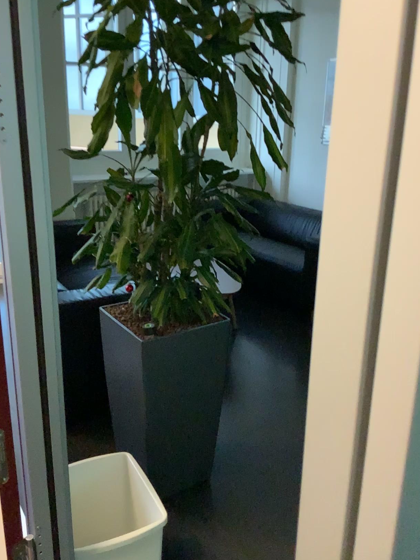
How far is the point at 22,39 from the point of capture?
1.07 metres

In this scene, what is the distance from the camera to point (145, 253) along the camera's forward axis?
2057mm

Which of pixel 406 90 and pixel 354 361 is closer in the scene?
pixel 406 90

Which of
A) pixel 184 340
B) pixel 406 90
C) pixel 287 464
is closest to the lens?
pixel 406 90

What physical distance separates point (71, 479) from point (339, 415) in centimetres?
193

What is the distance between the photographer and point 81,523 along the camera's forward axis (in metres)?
1.92

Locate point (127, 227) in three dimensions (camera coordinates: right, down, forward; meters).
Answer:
(-0.30, -0.19, 1.97)

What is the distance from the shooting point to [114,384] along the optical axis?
227 cm

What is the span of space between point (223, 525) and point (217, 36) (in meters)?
1.77

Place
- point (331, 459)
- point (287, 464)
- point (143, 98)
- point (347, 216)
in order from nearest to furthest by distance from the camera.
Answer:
point (347, 216) < point (331, 459) < point (143, 98) < point (287, 464)

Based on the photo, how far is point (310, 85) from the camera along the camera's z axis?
4.91 metres

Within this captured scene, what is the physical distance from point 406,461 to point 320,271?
0.44 feet

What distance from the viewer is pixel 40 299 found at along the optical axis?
1262mm

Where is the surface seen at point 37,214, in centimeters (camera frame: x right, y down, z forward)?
(-38, -14, 120)

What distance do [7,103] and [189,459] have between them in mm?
1644

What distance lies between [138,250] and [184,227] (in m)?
0.22

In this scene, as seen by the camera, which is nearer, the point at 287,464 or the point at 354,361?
the point at 354,361

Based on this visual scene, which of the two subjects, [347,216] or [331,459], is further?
[331,459]

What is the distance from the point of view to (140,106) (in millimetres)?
1697

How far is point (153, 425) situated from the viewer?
2.11 metres

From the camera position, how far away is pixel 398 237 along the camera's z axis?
0.32m

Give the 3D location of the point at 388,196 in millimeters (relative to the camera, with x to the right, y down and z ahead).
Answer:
(108, -51, 328)

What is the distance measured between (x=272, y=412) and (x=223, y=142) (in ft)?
5.07
